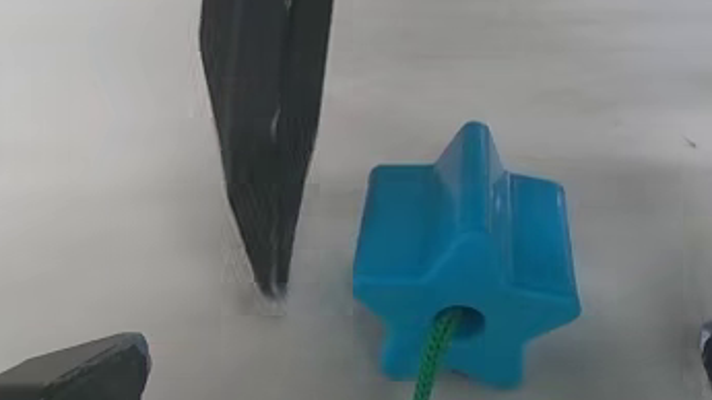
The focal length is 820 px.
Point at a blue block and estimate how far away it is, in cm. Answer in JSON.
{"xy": [461, 231], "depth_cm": 10.1}
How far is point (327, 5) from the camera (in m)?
0.123
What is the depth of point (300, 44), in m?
0.117
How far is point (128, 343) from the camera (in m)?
0.092
